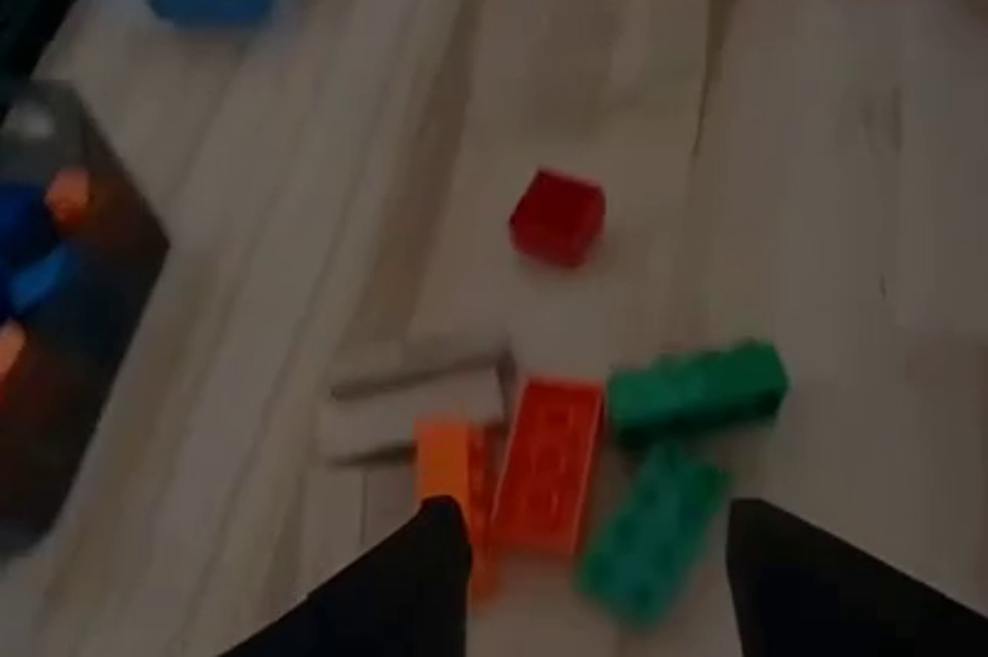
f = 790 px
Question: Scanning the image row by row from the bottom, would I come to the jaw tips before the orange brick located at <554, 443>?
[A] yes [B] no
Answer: A

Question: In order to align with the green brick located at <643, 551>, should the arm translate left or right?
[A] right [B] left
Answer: A

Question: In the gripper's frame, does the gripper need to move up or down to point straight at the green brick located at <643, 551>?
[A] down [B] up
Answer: A

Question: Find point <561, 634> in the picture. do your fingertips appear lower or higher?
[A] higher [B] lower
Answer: A

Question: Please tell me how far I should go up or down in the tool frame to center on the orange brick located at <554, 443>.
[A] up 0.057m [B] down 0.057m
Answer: B

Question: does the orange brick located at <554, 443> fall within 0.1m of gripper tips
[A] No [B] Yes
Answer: A

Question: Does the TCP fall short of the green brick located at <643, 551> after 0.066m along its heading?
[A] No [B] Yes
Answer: B

